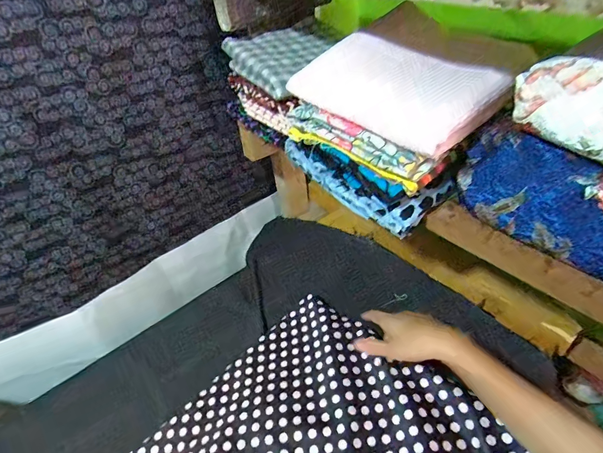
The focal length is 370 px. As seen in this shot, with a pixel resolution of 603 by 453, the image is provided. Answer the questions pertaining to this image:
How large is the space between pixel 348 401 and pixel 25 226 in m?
0.534

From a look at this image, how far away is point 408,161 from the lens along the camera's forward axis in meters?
0.364

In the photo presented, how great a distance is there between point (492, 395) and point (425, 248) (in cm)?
28.0

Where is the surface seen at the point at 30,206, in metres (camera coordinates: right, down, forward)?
(-0.406, -0.030, 0.548)

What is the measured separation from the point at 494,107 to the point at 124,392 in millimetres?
603

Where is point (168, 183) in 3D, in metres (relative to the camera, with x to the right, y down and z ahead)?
(-0.252, -0.081, 0.692)

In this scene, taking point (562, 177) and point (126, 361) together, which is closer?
point (562, 177)

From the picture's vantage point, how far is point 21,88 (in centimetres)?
48.3

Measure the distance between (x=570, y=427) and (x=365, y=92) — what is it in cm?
38.9

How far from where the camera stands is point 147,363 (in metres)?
0.563

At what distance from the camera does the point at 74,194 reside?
1.916 feet

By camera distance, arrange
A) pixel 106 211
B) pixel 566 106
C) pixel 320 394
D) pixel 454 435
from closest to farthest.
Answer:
1. pixel 566 106
2. pixel 454 435
3. pixel 320 394
4. pixel 106 211

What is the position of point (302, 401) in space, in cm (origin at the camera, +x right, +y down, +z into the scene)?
(0.1, 22.1, 46.2)

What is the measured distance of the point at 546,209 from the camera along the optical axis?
32.2 centimetres

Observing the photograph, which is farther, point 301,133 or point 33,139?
point 33,139

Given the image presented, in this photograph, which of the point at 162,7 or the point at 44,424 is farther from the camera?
the point at 162,7

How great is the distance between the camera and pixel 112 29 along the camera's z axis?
0.527m

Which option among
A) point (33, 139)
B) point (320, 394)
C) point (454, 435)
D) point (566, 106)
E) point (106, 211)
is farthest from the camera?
point (106, 211)

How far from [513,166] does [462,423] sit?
287 mm

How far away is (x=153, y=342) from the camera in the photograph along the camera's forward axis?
58.4cm

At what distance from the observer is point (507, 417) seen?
374mm

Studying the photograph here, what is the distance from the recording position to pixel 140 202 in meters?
0.671

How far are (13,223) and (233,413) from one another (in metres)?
0.426
